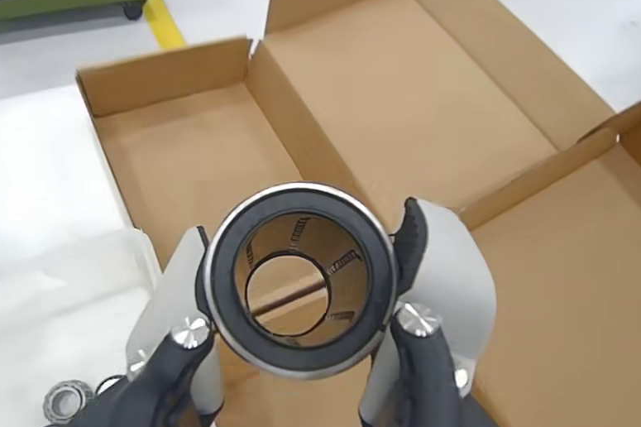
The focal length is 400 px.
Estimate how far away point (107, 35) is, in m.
1.370
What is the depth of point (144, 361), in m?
0.086
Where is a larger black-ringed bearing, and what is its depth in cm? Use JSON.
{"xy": [316, 223], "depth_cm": 10.8}
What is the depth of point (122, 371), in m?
0.348
